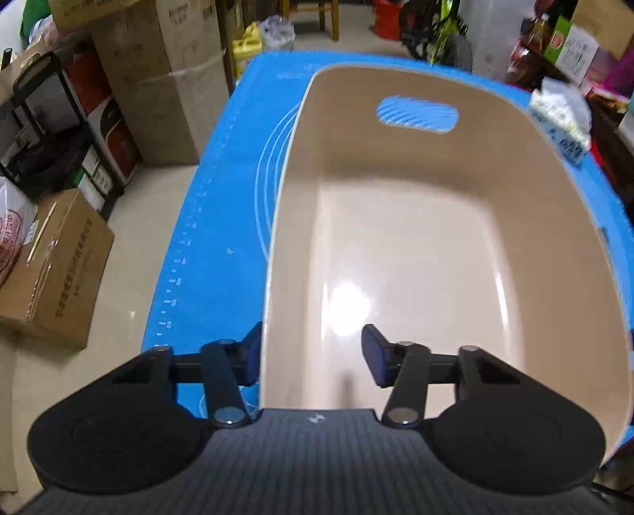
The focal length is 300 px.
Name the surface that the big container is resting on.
A blue mat with white markings
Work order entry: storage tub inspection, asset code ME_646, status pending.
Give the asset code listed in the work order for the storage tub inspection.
The asset code is ME_646.
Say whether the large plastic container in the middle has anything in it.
It is empty.
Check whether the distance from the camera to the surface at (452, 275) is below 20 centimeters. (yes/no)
no
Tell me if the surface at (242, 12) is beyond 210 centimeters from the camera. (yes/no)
no
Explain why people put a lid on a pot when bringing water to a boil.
A lid traps heat and steam, so the water boils sooner.
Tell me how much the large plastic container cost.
I can't tell its price from the photo.
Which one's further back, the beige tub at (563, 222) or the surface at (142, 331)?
the surface at (142, 331)
